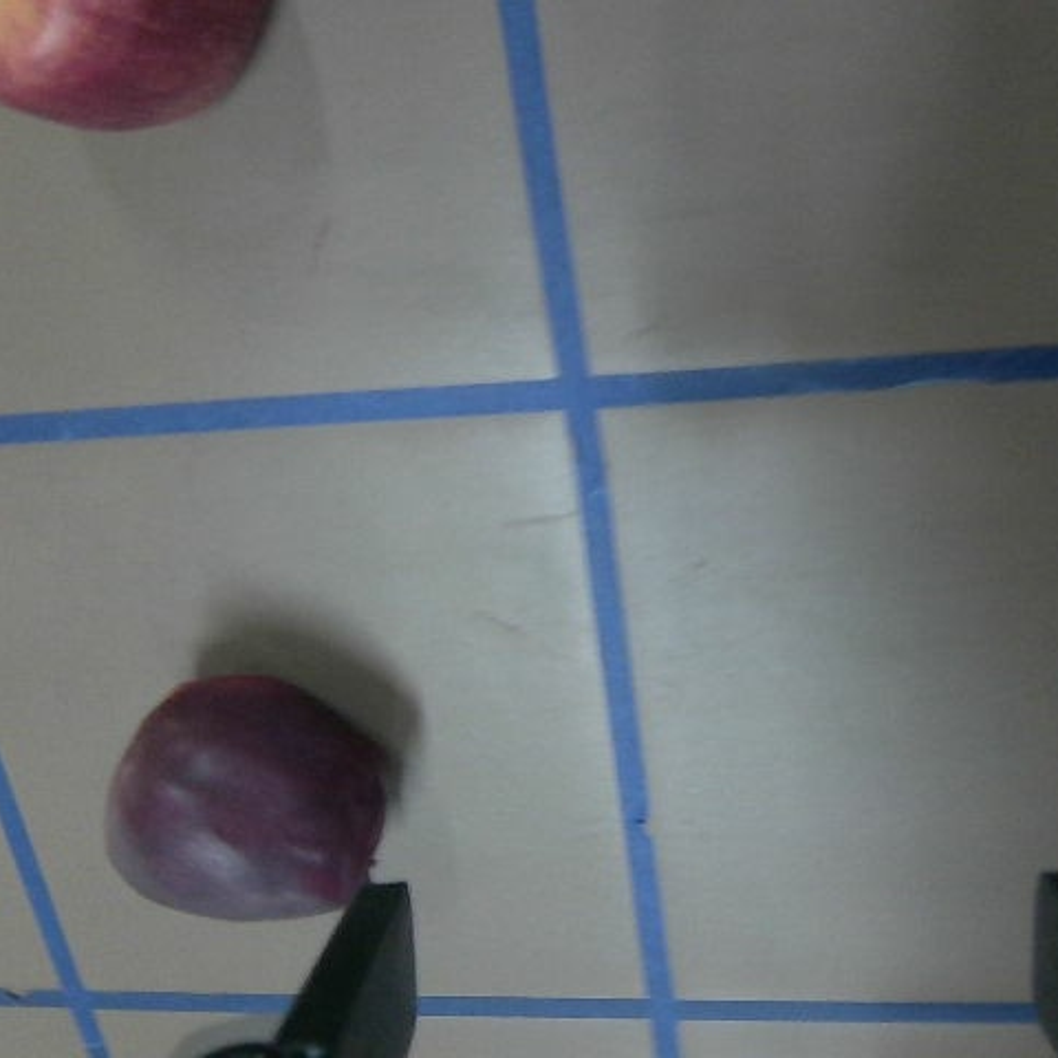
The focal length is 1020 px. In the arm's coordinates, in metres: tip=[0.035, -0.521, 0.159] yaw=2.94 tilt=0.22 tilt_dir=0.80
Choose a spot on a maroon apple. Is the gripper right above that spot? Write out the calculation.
Maroon apple: at (247, 796)
Going straight down, the gripper lands at: (744, 561)
Gap right in the image ≈ -0.146 m
Gap up in the image ≈ -0.060 m
Image right, in the arm's axes = (cos(yaw), sin(yaw)) = (cos(2.94), sin(2.94)) = (-0.980, 0.200)
Image up, in the arm's axes = (-sin(yaw), cos(yaw)) = (-0.200, -0.980)
Move = gap right · image right + gap up · image up = -0.146 · (-0.980, 0.200) + (-0.060) · (-0.200, -0.980) = (0.155, 0.030) m
New position = tip + move = (0.035, -0.521) + (0.155, 0.030) = (0.190, -0.491) m
Length of the move = √(0.155² + 0.030²) = 0.158 m
Lined up (within 0.02 m)? 0.158 ≥ 0.02, so no
